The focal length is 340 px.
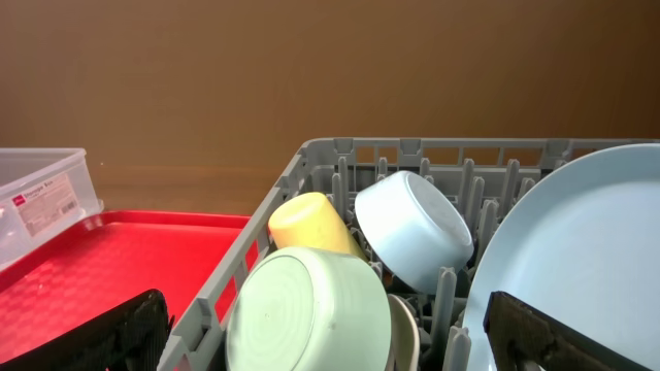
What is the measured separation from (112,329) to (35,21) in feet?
2.69

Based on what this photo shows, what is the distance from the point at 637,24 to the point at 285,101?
21.04 inches

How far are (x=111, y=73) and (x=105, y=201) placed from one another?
10.10 inches

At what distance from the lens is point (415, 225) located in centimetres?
26.5

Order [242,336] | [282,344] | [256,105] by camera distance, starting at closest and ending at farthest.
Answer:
1. [282,344]
2. [242,336]
3. [256,105]

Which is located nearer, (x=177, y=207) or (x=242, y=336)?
(x=242, y=336)

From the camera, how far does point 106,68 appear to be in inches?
25.20

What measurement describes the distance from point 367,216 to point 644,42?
1.679 feet

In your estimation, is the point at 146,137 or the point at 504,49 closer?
the point at 504,49

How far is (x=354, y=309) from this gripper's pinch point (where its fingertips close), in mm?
105

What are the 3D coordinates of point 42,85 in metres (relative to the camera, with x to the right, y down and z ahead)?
(-0.586, -0.205, 0.683)

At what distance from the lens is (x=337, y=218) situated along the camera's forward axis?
0.29 meters

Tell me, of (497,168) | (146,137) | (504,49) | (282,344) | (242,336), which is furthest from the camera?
(146,137)

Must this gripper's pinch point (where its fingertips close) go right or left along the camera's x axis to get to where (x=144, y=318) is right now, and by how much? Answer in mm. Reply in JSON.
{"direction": "left", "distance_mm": 45}

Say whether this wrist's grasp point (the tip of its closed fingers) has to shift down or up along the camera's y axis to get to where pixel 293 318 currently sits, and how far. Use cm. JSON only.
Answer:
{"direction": "down", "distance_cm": 4.3}

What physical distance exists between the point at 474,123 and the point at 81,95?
2.503 feet

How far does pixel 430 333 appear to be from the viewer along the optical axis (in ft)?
0.87

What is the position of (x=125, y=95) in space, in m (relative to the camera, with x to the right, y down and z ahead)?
(-0.399, -0.176, 0.657)

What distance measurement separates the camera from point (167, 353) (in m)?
0.18

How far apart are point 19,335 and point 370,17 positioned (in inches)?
22.89

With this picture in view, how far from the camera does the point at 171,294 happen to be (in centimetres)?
35.6

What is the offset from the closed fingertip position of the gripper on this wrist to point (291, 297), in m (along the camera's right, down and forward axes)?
(-0.021, 0.033, 0.107)

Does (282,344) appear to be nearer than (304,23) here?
Yes

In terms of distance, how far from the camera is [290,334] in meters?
0.19

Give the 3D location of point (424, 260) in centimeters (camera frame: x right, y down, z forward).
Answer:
(7.6, 6.0, 26.2)

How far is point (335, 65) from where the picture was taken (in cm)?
56.2

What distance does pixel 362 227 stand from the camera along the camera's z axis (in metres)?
0.28
